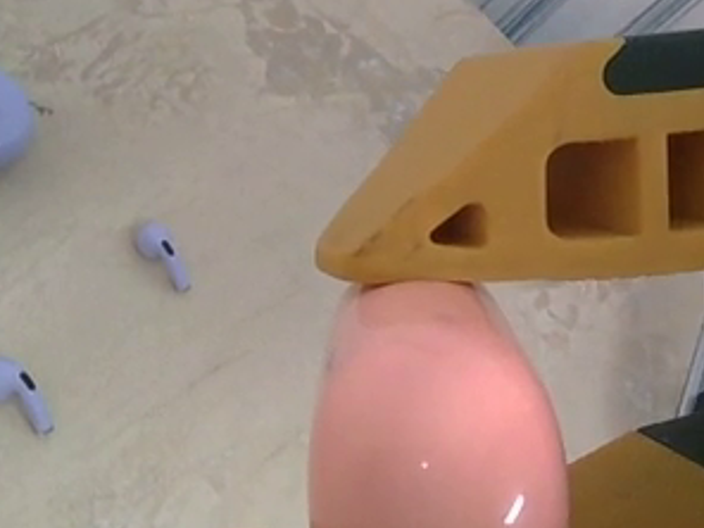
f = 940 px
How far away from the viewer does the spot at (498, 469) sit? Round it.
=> Roughly 8 cm.
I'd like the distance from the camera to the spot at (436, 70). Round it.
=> Estimated at 63 cm.
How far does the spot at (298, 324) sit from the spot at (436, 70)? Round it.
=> About 25 cm, straight-line.
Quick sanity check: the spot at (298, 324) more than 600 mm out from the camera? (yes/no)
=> no
